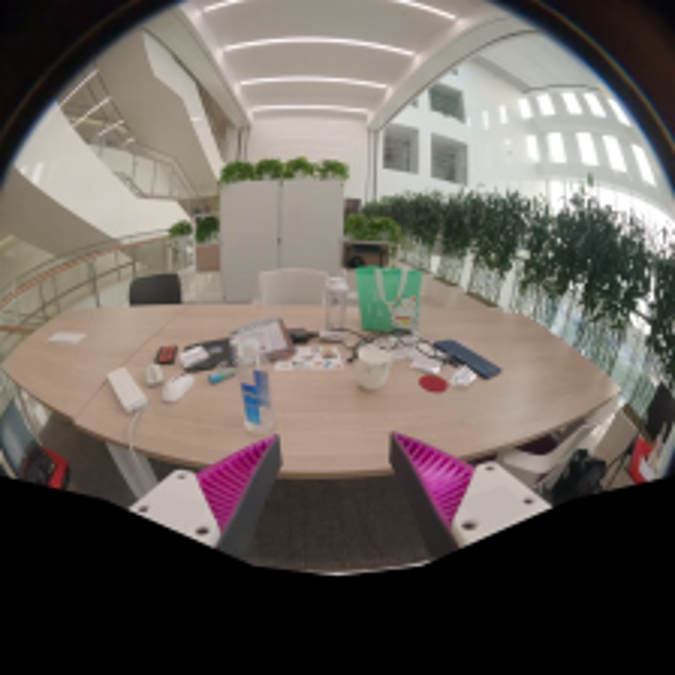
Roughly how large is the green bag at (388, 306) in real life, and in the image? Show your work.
Real size ≈ 24.5 cm
Edges: (388, 269), (388, 329)
Size in the image = 329 - 269 = 60 px
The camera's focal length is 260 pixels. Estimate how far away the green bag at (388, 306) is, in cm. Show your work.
Depth = focal length * real size / size in the image = 260 * 24.5 / 60 = 106.2 cm
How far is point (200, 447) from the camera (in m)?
0.463
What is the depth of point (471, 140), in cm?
445.4
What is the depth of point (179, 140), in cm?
353.3
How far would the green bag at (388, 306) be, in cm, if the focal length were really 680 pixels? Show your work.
Depth = focal length * real size / size in the image = 680 * 24.5 / 60 = 277.7 cm
